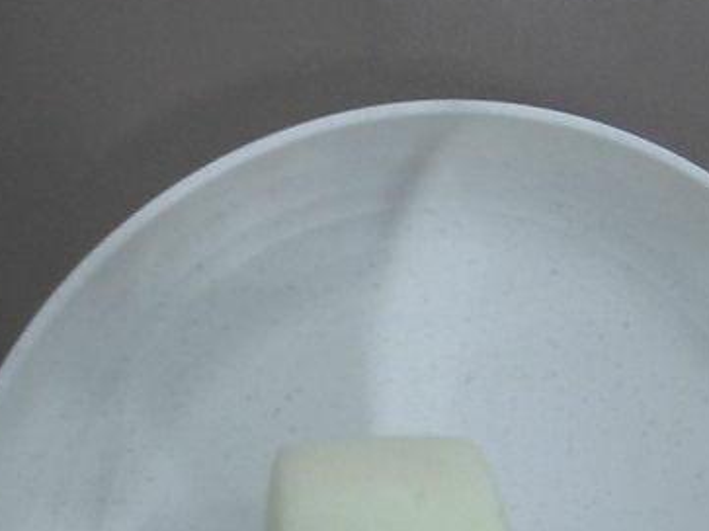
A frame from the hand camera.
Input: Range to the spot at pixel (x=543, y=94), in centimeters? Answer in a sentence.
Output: The spot at pixel (x=543, y=94) sits 21.8 centimeters from the camera.
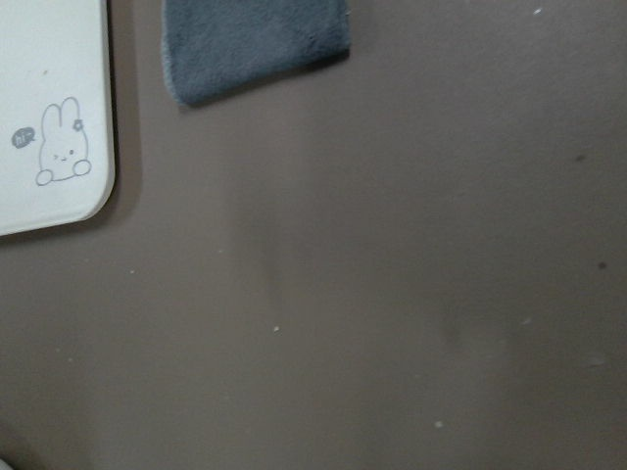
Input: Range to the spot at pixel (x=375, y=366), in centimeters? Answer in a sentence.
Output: The spot at pixel (x=375, y=366) sits 25.1 centimeters from the camera.
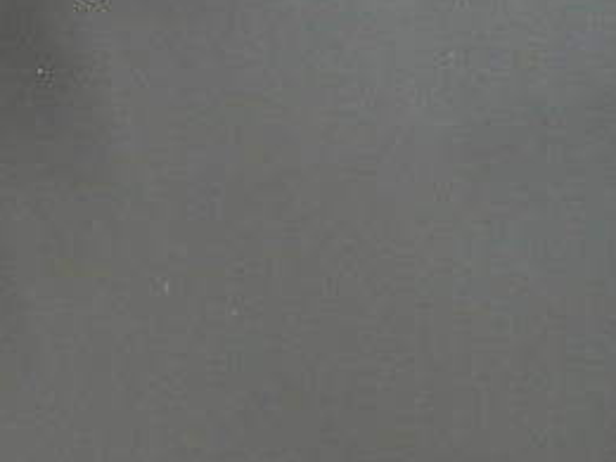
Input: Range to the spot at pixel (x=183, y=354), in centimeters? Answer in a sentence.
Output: The spot at pixel (x=183, y=354) sits 36.5 centimeters from the camera.
